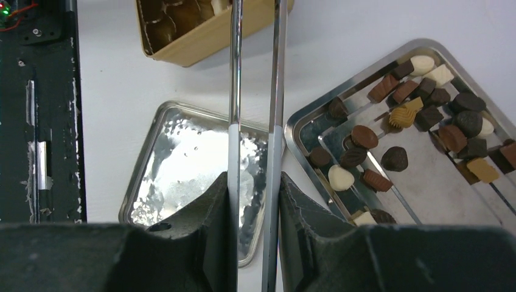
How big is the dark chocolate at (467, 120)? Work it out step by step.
Actual size ≈ 3.3 cm
Endpoints: (460, 112), (479, 132)
Apparent size = √((479 - 460)² + (132 - 112)²) = 28 px
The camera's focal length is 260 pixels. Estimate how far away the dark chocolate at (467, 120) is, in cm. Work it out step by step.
Depth = focal length × actual size / apparent size = 260 × 3.3 / 28 = 30.6 cm
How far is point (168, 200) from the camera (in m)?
0.35
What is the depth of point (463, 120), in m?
0.33
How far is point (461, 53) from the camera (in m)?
0.37
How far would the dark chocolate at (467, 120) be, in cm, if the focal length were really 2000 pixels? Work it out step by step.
Depth = focal length × actual size / apparent size = 2000 × 3.3 / 28 = 235.7 cm
